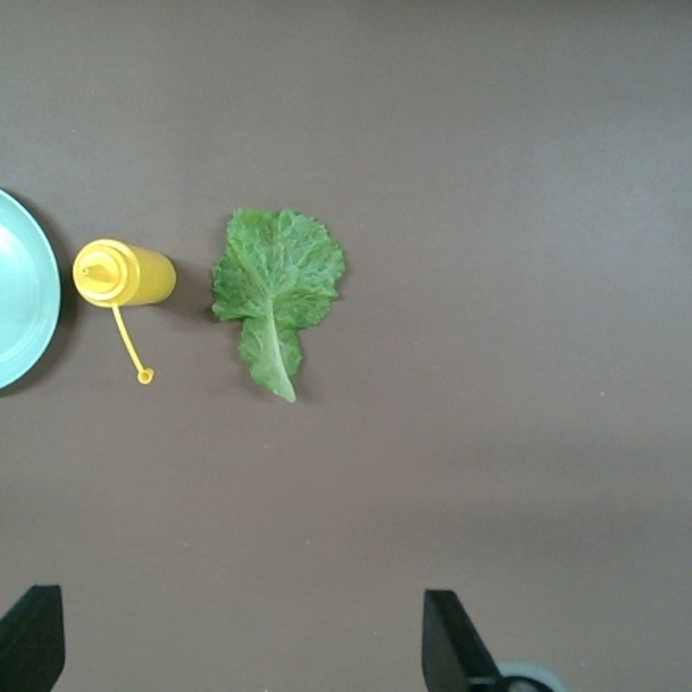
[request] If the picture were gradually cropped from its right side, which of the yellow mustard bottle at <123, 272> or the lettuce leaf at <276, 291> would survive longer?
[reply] the yellow mustard bottle
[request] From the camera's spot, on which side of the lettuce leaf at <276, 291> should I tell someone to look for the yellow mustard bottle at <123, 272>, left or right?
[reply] left
